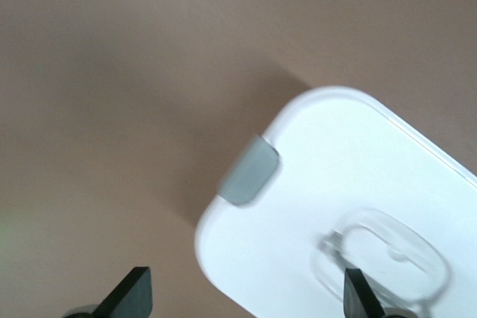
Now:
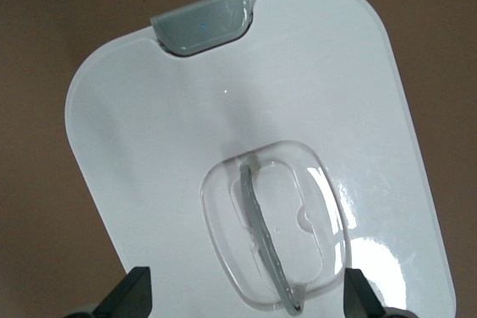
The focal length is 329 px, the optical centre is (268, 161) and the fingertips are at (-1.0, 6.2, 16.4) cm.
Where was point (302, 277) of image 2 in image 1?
[419, 293]
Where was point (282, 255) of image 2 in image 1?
[395, 287]
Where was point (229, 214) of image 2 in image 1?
[341, 277]
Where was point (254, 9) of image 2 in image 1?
[277, 148]
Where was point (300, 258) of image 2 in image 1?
[411, 282]
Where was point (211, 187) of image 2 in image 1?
[319, 266]
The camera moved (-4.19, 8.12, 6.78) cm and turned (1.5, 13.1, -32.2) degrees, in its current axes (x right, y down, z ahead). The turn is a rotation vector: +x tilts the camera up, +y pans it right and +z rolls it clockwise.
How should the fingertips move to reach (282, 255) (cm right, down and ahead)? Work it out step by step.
Same point in image 1: (395, 287)
Lens distortion: small
Without the rotation = (395, 287) rotated by (-1.5, -13.1, 32.2) degrees = (234, 319)
Parallax in y = 319 − 255 = 64 px
Pixels from centre = 319 − 161 = 158 px
Depth = (focal length × move down − pixels from centre × move ahead) / parallax = (329 × 8.12 − 158 × 6.78) / 64 = (2671.48 − 1071.24) / 64 = 1600.24 / 64 = 25.0 cm
Right of the camera = (x − centre x) × depth / focal length = (282 − 268) × 25.0 / 329 = 1.1 cm
Down from the camera = (y − centre y) × depth / focal length = (255 − 161) × 25.0 / 329 = 7.1 cm
Offset = (right, down, depth) − fingertips = (1.1, 7.1, 25.0) − (-1.0, 6.2, 16.4) = (2.1, 0.9, 8.6) cm
Between the fingers? no
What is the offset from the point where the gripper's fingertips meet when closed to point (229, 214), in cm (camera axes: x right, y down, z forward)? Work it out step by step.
Same point in image 1: (341, 277)
Lens distortion: small
Without the rotation = (341, 277) rotated by (-1.5, -13.1, 32.2) degrees = (193, 287)
Parallax in y = 287 − 214 = 73 px
Pixels from centre = 287 − 161 = 126 px
Depth = (focal length × move down − pixels from centre × move ahead) / parallax = (329 × 8.12 − 126 × 6.78) / 73 = (2671.48 − 854.28) / 73 = 1817.2 / 73 = 24.9 cm
Right of the camera = (x − centre x) × depth / focal length = (229 − 268) × 24.9 / 329 = -3.0 cm
Down from the camera = (y − centre y) × depth / focal length = (214 − 161) × 24.9 / 329 = 4.0 cm
Offset = (right, down, depth) − fingertips = (-3.0, 4.0, 24.9) − (-1.0, 6.2, 16.4) = (-2.0, -2.2, 8.5) cm
Between the fingers? no
